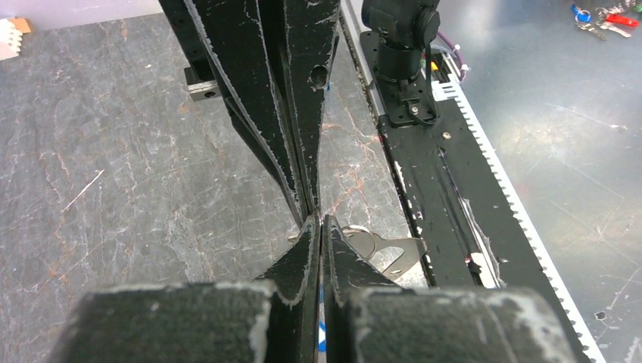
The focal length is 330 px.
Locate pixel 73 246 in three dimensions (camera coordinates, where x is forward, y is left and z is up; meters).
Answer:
(0.377, 0.295, -0.075)

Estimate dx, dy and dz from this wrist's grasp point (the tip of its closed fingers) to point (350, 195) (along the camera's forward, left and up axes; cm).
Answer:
(24.5, -3.2, 0.3)

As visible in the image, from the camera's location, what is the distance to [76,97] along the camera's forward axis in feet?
1.65

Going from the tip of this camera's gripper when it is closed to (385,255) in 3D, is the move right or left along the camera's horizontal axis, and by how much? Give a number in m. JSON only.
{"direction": "right", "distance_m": 0.067}

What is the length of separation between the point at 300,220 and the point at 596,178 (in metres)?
0.40

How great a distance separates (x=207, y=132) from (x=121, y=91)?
0.575ft

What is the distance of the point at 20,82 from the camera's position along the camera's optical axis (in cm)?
52.4

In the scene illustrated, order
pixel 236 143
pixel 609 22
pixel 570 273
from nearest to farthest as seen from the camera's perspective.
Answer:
1. pixel 570 273
2. pixel 236 143
3. pixel 609 22

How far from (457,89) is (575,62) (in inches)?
7.53

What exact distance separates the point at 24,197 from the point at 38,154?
0.07 meters

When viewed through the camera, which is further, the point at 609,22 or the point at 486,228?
the point at 609,22

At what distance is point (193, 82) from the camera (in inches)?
6.74

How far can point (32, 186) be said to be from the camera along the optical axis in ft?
1.39

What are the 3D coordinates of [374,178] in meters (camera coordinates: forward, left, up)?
(0.405, -0.059, 0.005)

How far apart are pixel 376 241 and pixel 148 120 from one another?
36.6 cm

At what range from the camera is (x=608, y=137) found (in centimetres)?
41.6

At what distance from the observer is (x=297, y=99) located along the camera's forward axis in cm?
13.2

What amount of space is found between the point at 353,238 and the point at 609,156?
1.103 feet

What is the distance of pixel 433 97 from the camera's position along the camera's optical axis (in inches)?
17.70

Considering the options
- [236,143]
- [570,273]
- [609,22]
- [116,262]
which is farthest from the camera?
[609,22]

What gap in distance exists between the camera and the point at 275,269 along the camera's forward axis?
8.9 centimetres

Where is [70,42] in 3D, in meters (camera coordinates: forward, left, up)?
(0.572, 0.450, 0.247)

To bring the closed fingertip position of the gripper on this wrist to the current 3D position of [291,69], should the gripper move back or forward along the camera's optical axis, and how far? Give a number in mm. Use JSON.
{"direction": "back", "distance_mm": 25}

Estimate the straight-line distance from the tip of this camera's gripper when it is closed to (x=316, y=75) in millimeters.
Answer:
64

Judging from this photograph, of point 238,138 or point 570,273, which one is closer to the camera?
point 570,273

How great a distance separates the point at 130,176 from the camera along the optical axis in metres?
0.42

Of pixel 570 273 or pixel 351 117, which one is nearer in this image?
pixel 570 273
